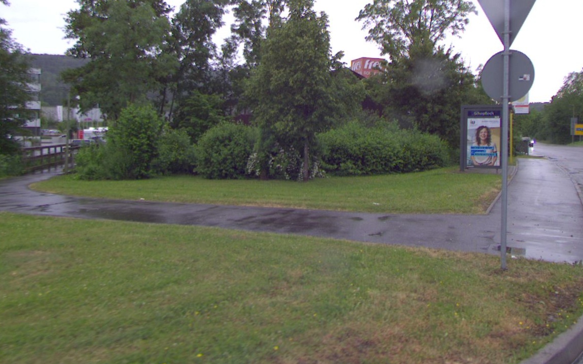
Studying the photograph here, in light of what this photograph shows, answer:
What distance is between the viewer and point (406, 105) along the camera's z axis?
27.4 m

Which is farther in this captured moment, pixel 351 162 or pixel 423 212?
pixel 351 162

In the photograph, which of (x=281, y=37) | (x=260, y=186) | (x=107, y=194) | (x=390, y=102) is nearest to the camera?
(x=107, y=194)

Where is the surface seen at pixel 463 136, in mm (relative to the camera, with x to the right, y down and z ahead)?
(6535, -1645, 19032)

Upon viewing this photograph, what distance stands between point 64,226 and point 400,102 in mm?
22340

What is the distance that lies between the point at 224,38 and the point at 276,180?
69.6 feet

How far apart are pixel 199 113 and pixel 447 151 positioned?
14.0 m

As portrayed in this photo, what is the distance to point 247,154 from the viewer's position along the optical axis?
63.3 ft

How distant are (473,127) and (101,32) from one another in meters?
19.5

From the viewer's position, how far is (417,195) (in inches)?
511

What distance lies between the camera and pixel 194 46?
33.2 metres

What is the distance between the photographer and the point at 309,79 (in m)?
16.7

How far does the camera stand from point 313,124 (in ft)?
57.0

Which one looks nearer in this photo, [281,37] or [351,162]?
[281,37]

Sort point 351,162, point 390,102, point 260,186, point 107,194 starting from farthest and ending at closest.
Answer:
point 390,102 → point 351,162 → point 260,186 → point 107,194

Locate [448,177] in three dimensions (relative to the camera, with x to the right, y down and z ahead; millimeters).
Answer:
(5372, -153, 17246)

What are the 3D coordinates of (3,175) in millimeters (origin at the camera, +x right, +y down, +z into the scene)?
(-12866, -287, 22529)

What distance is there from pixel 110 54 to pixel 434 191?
55.5 feet

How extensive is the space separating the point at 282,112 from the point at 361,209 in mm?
7716

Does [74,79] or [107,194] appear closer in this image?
[107,194]

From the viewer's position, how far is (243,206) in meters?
12.0

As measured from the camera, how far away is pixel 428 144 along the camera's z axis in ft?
75.7

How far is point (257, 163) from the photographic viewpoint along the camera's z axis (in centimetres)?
1897
